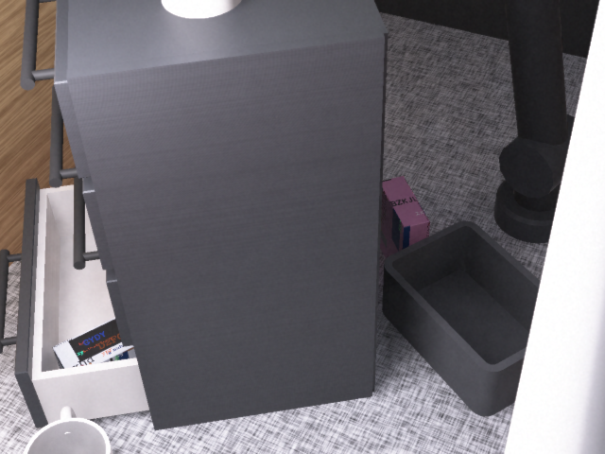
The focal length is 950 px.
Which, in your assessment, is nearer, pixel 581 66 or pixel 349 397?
pixel 349 397

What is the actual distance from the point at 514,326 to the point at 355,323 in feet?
0.717

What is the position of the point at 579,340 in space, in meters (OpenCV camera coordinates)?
(0.082, 0.033, 0.281)

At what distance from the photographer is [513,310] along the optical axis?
3.218ft

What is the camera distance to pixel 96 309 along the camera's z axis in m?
0.997

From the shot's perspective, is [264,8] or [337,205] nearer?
[264,8]

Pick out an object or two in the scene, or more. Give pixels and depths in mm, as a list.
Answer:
- bin [471,305]: 999 mm

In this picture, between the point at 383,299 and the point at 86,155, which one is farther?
the point at 383,299

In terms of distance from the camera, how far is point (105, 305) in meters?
1.001

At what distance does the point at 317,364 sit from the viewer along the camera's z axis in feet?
2.868

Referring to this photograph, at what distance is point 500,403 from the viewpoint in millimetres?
898

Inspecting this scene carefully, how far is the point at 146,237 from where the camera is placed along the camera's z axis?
0.727 meters

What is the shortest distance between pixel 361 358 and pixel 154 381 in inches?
7.53

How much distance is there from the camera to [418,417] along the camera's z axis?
2.972 feet

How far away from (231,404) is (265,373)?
53mm

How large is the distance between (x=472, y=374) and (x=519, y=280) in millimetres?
123

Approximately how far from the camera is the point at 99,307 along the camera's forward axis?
3.278ft

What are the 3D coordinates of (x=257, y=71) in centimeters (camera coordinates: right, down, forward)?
(-3.0, -10.5, 63.8)
